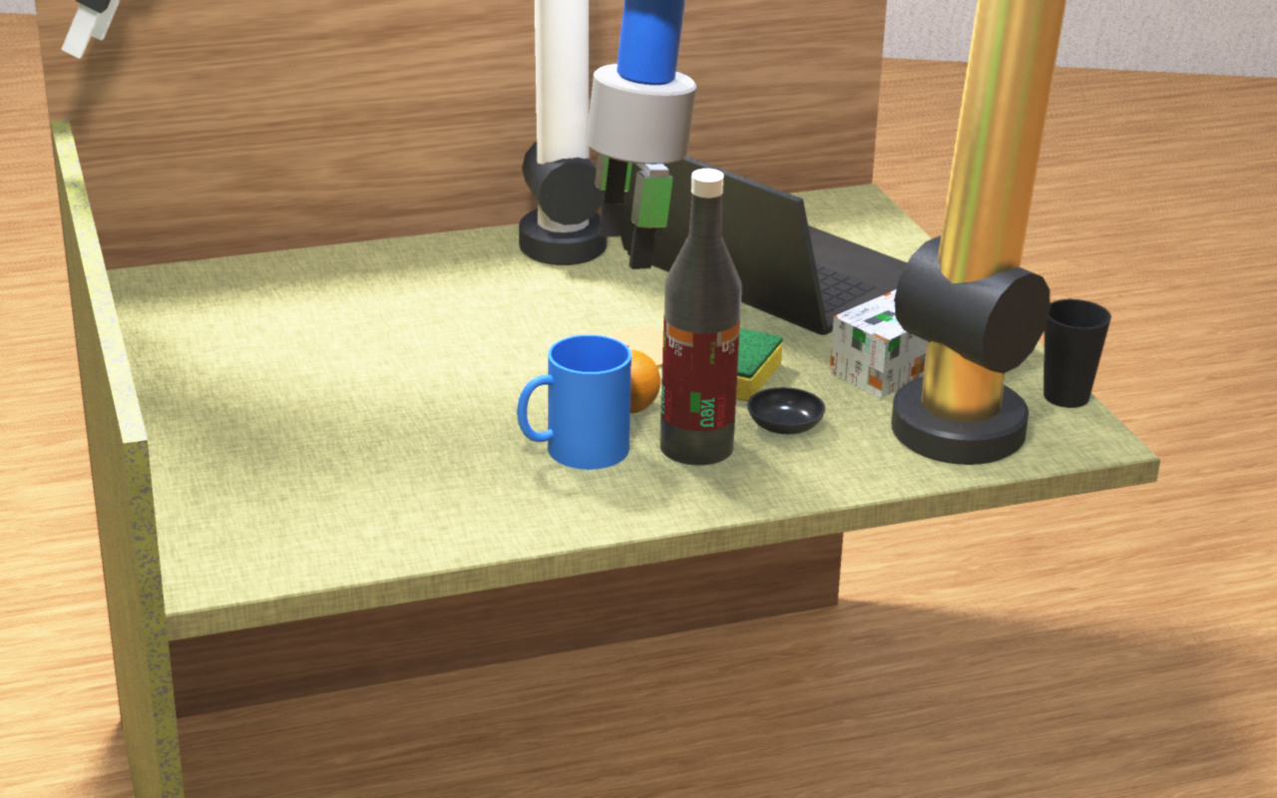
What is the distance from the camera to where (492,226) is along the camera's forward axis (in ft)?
8.723

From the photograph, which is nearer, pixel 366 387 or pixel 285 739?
pixel 366 387

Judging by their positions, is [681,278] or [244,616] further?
[681,278]

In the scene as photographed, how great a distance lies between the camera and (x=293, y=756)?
283.5 cm

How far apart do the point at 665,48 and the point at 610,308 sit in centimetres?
80.2

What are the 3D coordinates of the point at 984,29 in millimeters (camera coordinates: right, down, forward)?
(326, -348, 2020)

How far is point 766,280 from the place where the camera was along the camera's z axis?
242.5 cm

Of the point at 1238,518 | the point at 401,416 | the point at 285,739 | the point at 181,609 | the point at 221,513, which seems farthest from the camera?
the point at 1238,518

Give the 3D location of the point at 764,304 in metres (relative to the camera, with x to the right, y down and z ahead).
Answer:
(0.145, -0.108, 2.459)

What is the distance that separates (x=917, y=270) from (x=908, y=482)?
212 mm

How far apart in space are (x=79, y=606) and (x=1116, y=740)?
1.487m

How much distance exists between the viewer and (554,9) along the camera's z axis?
243.1 centimetres

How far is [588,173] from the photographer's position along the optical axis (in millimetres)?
2522

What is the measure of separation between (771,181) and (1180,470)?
43.69 inches

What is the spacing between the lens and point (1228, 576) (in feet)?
10.701

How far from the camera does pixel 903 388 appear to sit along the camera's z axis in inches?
88.35

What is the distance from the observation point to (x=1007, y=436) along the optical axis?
2173 millimetres
